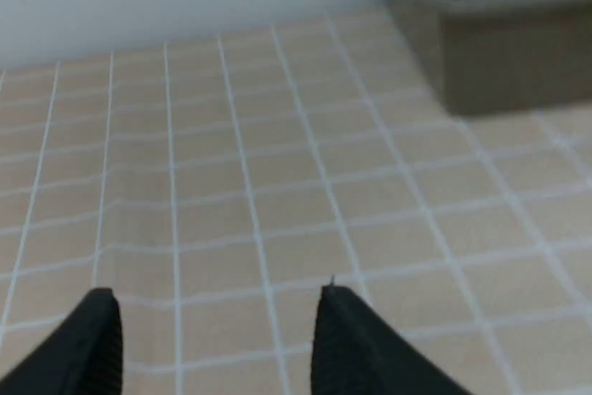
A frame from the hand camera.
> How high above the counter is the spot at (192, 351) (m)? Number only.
0.000
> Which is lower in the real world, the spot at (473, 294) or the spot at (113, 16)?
spot at (473, 294)
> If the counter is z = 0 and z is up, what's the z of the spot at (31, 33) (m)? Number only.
0.023
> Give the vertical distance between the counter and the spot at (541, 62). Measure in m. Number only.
0.049
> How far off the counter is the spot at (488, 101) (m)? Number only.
0.018
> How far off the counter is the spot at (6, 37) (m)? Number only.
0.023
